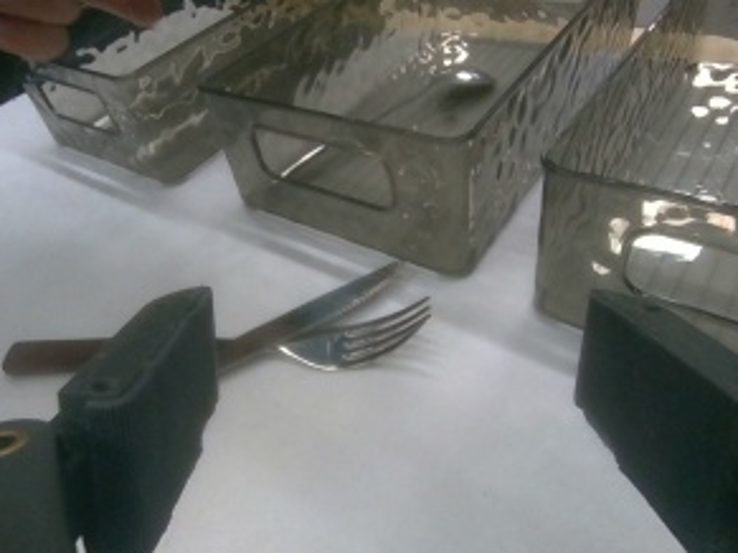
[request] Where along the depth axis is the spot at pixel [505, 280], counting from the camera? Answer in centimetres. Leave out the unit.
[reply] 26.2
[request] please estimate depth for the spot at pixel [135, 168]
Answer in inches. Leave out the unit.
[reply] 14.4
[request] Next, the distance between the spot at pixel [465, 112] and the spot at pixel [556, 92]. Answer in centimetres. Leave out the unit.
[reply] 9.4
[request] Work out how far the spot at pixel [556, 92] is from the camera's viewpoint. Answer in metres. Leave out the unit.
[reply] 0.286
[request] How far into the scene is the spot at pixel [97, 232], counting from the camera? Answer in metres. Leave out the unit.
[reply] 0.334
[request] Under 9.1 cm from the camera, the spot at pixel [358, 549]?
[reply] No
